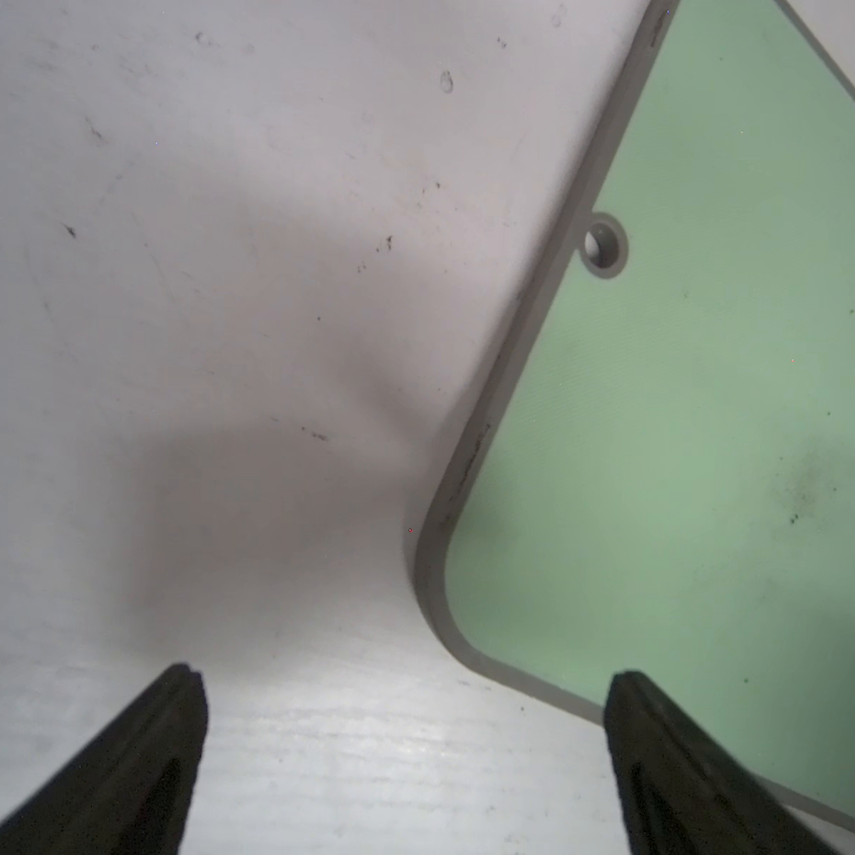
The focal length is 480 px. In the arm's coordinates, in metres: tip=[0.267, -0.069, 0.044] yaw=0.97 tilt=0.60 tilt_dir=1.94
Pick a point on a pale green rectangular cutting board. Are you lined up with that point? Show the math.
Pale green rectangular cutting board: at (770, 355)
Going straight down, the gripper lands at: (369, 628)
Offset right in the picture ≈ 0.145 m
Offset up in the picture ≈ 0.073 m
Picture right, in the arm's axes = (cos(yaw), sin(yaw)) = (cos(0.97), sin(0.97)) = (0.565, 0.825)
Picture up, in the arm's axes = (-sin(yaw), cos(yaw)) = (-0.825, 0.565)
Move = offset right · picture right + offset up · picture up = 0.145 · (0.565, 0.825) + 0.073 · (-0.825, 0.565) = (0.022, 0.161) m
Target = tip + move = (0.267, -0.069) + (0.022, 0.161) = (0.289, 0.092) m
Distance to move = √(0.022² + 0.161²) = 0.162 m
Lined up (within 0.02 m)? 0.162 ≥ 0.02, so no
